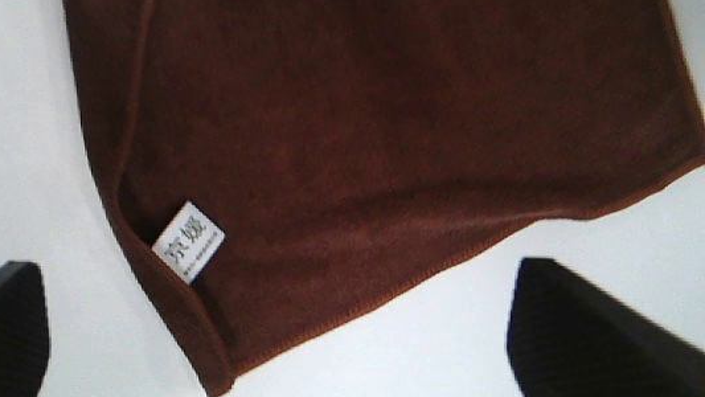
**Camera-to-small white tag range in centimeters? Answer in JSON.**
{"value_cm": 32.4}

**Do you know how wide the small white tag is in centimeters? Answer in JSON.**
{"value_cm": 2.7}

